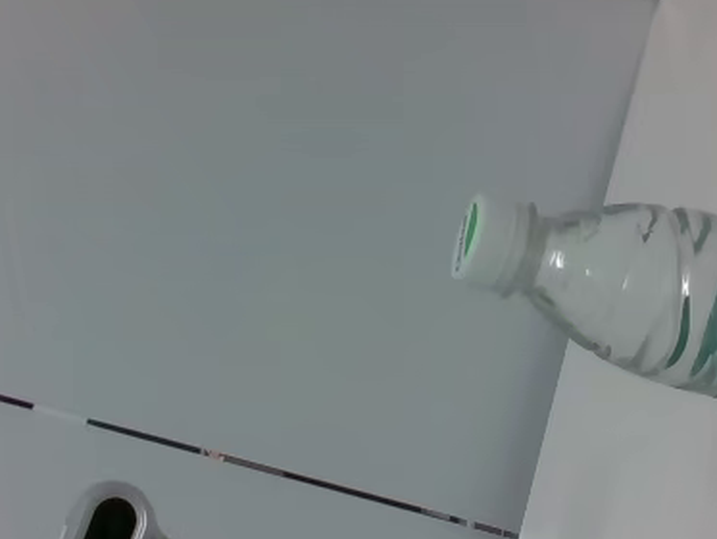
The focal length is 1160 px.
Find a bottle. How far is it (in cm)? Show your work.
Position in the image: (710, 305)
Edge pixels: (665, 381), (710, 214)
Span in pixels = sqrt((710 - 665)^2 + (381 - 214)^2) = 173 px
Physical span: about 5.8 cm
Depth = focal length * physical span / span in pixels = 1160 * 5.8 / 173 = 38.9 cm
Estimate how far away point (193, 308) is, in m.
0.815
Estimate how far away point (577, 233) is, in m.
0.388
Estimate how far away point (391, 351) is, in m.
0.829
